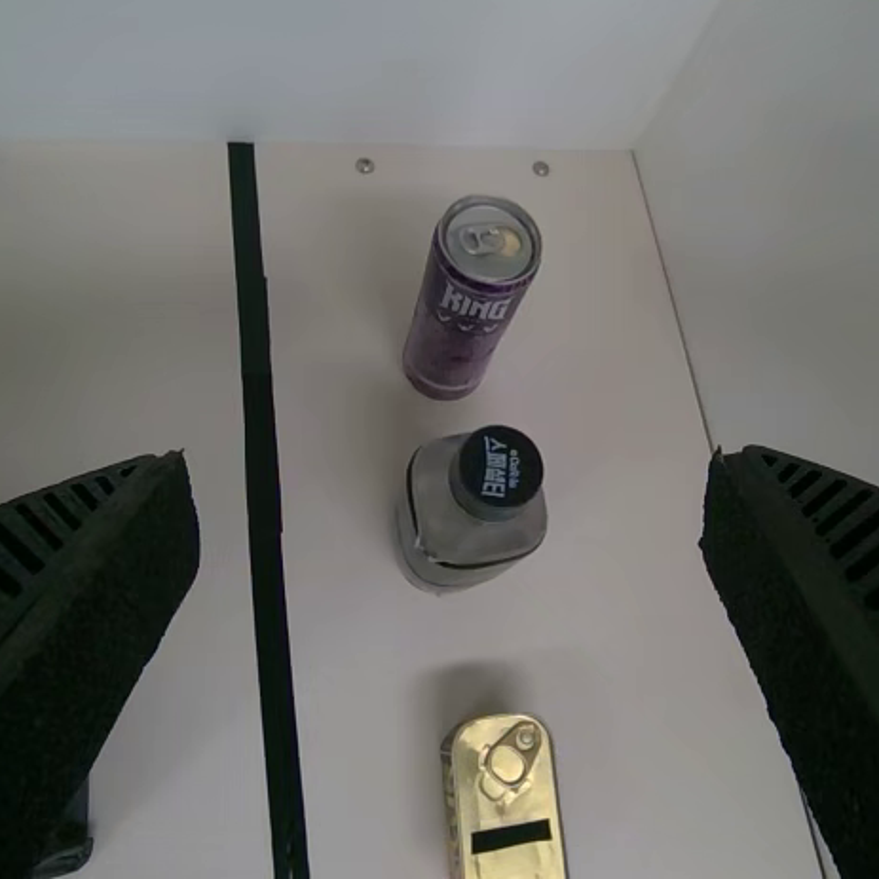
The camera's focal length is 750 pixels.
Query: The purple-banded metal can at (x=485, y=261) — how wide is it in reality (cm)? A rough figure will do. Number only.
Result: 5
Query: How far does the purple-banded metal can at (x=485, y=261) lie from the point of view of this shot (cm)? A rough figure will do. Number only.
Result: 38
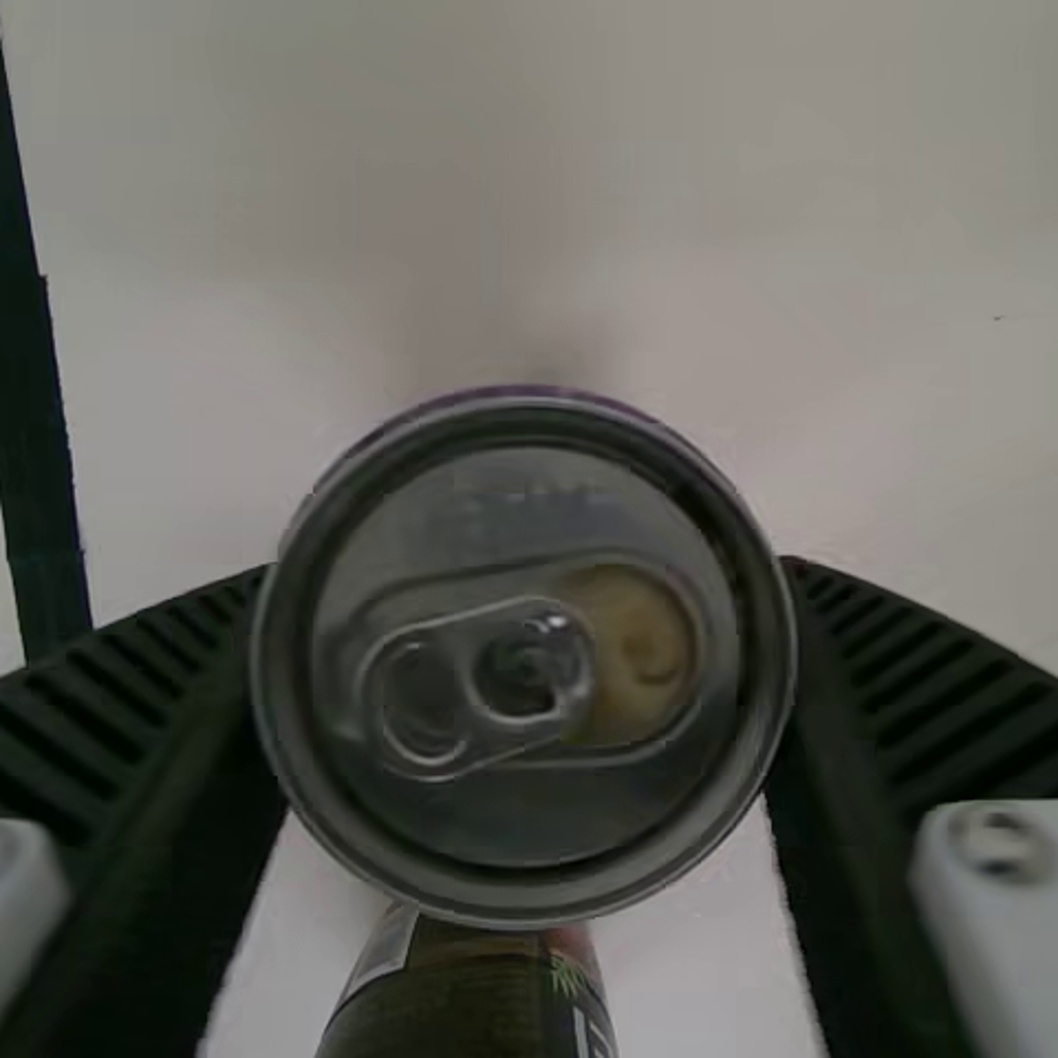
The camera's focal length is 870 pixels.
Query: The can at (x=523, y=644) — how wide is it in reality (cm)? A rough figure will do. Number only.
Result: 5
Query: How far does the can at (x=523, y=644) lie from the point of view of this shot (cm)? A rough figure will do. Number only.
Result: 9
